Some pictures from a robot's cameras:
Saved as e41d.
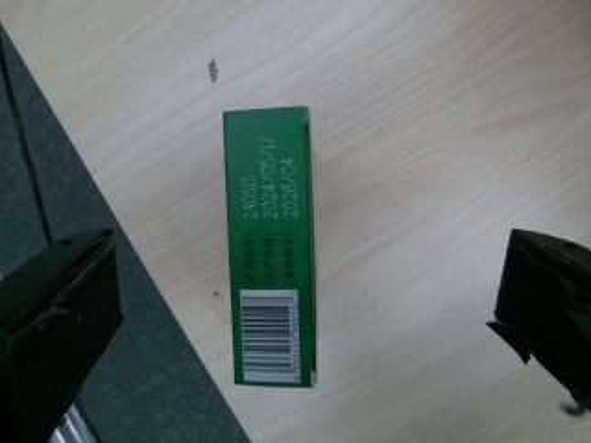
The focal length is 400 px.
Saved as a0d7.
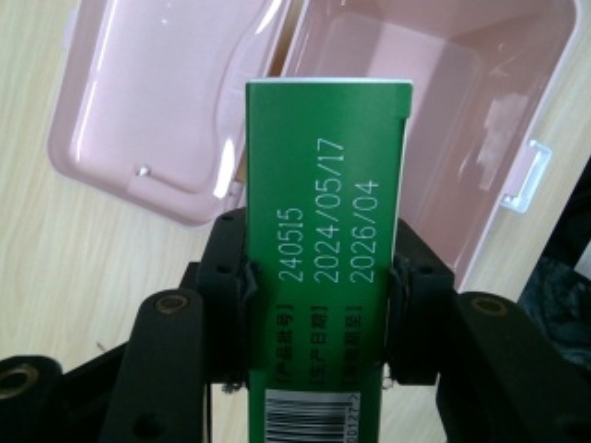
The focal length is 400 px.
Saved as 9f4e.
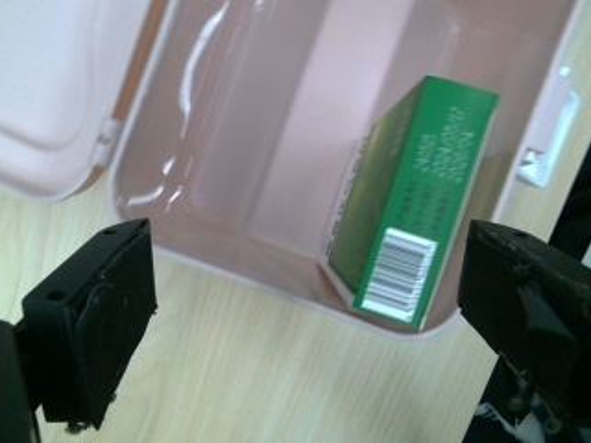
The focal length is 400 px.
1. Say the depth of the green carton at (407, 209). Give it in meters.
0.153
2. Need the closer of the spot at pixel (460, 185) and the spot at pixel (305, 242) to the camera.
spot at pixel (460, 185)
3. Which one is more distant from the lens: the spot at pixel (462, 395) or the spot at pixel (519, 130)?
spot at pixel (462, 395)
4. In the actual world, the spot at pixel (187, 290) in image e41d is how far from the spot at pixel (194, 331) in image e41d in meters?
0.029
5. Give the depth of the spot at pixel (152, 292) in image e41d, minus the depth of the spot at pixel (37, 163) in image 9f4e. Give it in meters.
0.737
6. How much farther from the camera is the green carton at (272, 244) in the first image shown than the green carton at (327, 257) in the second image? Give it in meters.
0.044
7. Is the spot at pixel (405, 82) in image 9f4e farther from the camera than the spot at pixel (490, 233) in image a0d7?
No
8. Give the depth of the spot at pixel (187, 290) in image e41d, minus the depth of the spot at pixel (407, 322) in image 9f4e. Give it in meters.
0.121
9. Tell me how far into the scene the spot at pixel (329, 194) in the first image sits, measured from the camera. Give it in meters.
0.268
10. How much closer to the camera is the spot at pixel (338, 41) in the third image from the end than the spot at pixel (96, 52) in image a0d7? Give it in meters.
0.048
